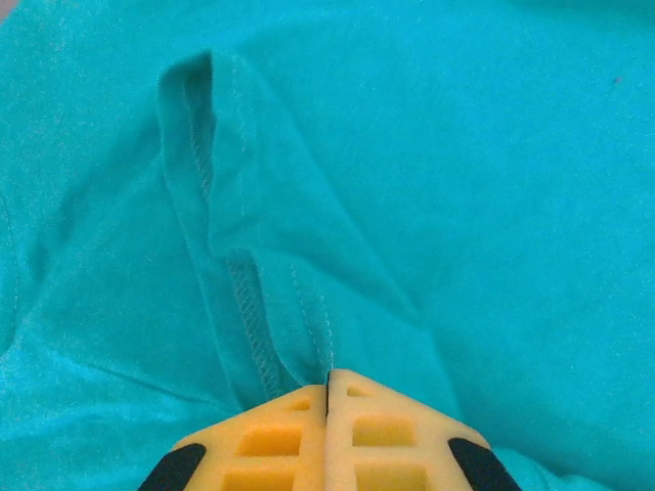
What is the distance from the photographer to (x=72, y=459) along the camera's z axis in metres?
0.129

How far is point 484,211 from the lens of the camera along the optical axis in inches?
5.85

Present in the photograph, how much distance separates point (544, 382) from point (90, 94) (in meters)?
0.193

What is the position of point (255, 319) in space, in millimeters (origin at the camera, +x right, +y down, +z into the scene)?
(-23, 25, 138)

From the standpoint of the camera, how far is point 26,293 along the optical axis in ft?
0.440

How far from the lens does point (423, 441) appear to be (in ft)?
0.210

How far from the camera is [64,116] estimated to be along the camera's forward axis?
0.450 ft

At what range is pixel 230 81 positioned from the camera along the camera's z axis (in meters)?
0.138

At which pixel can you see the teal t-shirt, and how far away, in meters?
[256, 297], 0.138 meters

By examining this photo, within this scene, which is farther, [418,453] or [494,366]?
[494,366]

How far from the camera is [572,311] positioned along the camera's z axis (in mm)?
151

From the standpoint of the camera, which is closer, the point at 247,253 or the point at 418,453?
the point at 418,453

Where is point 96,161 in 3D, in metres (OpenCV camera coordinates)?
(-0.076, -0.029, 0.135)

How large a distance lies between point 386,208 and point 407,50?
59 mm

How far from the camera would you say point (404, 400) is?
76 millimetres

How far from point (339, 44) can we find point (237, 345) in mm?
113

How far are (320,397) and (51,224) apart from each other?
0.112 m
